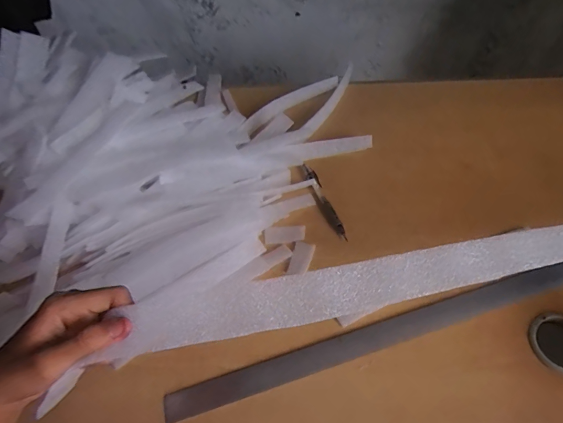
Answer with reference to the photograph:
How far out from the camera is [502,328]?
1.228 feet

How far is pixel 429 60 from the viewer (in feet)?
4.080

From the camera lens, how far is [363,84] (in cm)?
66.5

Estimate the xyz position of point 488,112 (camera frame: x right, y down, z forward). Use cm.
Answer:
(34.7, -16.5, 59.0)

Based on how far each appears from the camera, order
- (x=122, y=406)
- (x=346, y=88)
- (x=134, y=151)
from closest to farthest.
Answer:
(x=122, y=406), (x=134, y=151), (x=346, y=88)

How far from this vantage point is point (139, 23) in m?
1.215

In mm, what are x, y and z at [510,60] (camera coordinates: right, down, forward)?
(767, -504, 1178)

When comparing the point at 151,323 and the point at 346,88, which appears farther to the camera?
the point at 346,88

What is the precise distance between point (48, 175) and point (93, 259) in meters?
0.110

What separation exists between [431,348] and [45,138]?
51.3cm

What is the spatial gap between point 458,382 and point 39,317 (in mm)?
378

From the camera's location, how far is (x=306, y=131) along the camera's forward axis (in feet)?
1.909

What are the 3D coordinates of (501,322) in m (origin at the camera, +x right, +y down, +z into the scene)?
(0.247, 0.124, 0.378)

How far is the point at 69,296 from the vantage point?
299 mm

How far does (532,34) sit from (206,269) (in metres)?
1.246

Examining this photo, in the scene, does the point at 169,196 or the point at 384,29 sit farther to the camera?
the point at 384,29

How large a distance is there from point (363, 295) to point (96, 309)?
0.206 metres

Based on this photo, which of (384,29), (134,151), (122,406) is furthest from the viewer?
(384,29)

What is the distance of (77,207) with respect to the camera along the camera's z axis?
48.9 centimetres

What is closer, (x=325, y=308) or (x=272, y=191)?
(x=325, y=308)

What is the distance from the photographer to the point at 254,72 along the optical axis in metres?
1.328

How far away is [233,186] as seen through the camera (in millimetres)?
509

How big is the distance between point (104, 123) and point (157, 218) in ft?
0.465
